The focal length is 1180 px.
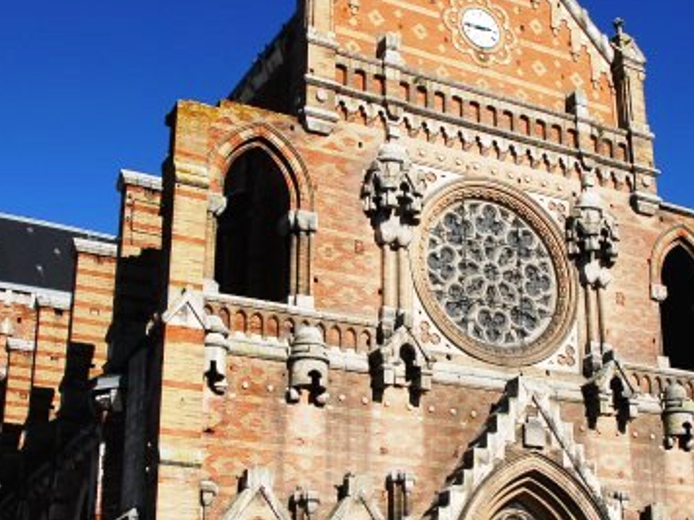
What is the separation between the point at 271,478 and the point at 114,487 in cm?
352

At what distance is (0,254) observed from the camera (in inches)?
2132

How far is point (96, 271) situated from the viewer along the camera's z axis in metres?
31.0

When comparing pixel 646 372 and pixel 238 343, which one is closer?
pixel 238 343

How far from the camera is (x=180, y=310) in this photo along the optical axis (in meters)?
22.6

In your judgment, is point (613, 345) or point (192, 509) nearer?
point (192, 509)

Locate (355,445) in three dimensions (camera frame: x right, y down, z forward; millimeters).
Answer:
(182, 3718, 23656)

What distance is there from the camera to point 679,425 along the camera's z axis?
27227 millimetres

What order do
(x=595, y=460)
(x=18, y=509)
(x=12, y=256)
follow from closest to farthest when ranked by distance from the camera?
(x=595, y=460) < (x=18, y=509) < (x=12, y=256)

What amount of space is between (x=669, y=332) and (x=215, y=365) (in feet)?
47.4

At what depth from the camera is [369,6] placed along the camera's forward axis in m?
28.2

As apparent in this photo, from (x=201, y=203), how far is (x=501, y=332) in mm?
7521

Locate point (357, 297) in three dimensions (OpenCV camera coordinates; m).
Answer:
(0.24, 0.79, 25.24)

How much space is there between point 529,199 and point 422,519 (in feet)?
28.6

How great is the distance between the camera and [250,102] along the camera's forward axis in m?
30.8

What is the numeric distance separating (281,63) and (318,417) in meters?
9.44

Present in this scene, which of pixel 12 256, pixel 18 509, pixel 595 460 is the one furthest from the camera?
pixel 12 256

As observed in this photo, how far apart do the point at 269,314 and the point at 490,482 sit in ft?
18.5

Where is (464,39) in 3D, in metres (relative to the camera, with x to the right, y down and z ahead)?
(2.93, -5.45, 29.25)

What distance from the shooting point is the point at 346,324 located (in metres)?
24.7

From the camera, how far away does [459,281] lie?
26.7 meters

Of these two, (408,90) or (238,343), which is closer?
(238,343)

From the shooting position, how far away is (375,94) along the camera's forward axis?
2710cm
